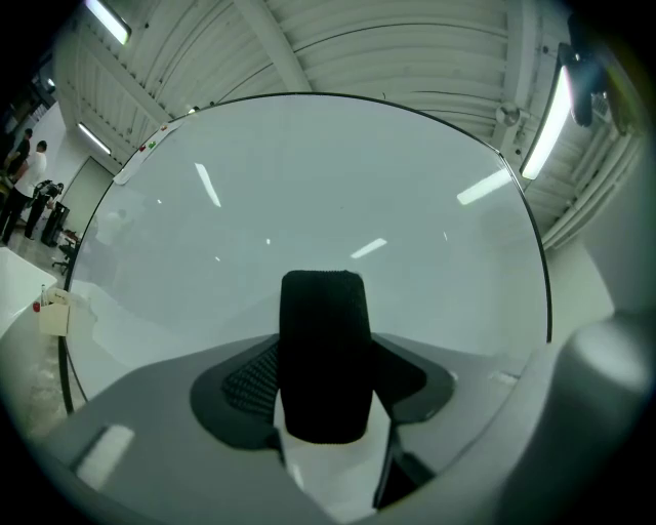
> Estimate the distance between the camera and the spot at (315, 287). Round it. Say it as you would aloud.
four inches
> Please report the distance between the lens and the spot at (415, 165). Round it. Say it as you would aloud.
six inches
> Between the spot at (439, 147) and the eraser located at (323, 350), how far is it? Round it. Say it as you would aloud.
twelve inches
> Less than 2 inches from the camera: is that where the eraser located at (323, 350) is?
nope
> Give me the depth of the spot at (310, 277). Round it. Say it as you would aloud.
four inches
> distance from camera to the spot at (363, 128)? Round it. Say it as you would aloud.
seven inches
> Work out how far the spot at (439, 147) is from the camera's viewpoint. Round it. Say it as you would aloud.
seven inches
